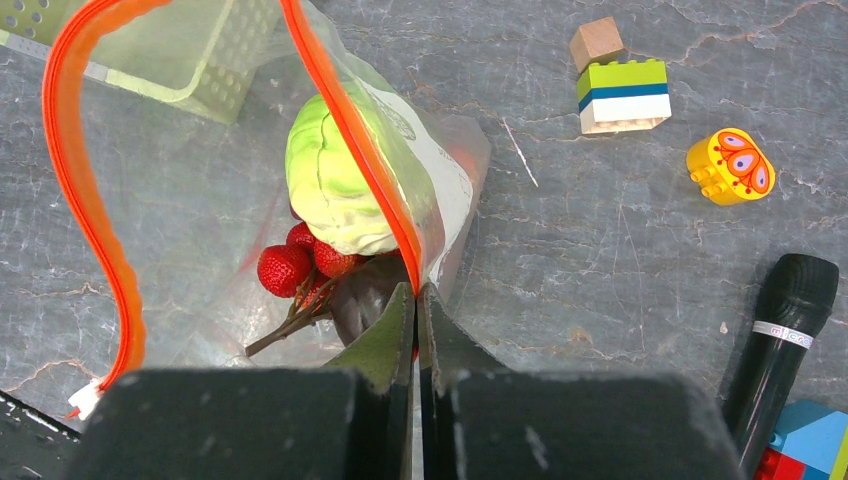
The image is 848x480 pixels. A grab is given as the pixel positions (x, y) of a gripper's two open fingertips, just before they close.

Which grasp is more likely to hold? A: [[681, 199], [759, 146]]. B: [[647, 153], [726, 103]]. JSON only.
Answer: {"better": "A", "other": "misses"}

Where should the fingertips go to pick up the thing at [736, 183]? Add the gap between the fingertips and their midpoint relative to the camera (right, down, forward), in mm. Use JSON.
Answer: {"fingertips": [[702, 131], [748, 205]], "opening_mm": 75, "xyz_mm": [264, -64, 372]}

